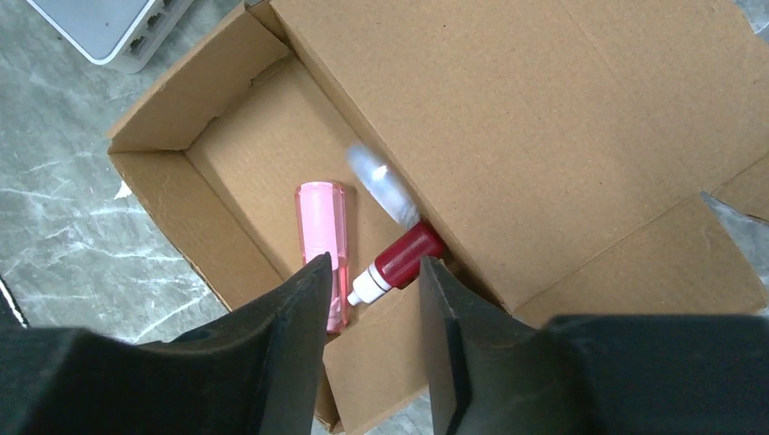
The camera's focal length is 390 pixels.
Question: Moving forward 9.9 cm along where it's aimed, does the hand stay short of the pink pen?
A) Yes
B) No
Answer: B)

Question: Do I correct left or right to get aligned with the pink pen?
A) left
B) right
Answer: A)

